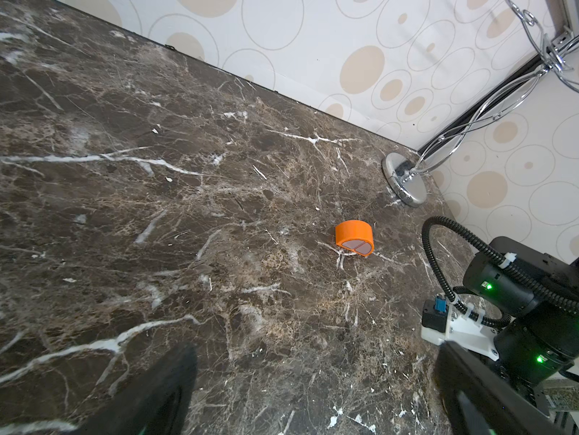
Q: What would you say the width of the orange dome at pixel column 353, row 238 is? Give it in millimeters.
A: 58 mm wide.
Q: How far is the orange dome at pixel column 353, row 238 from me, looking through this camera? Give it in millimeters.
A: Estimated at 365 mm.
